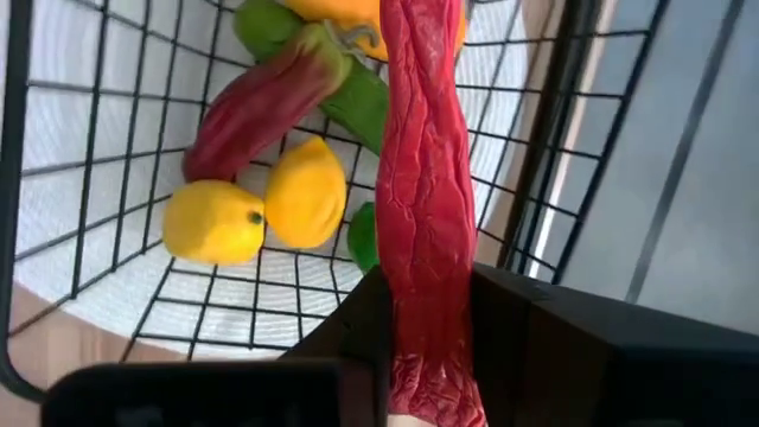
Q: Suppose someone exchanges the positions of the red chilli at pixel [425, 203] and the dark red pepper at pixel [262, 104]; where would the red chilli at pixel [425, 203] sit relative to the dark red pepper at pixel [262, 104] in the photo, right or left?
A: Left
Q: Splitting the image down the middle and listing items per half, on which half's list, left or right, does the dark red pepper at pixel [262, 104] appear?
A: Left
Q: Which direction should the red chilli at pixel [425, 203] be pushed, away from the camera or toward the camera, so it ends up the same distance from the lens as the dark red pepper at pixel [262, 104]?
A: Away from the camera
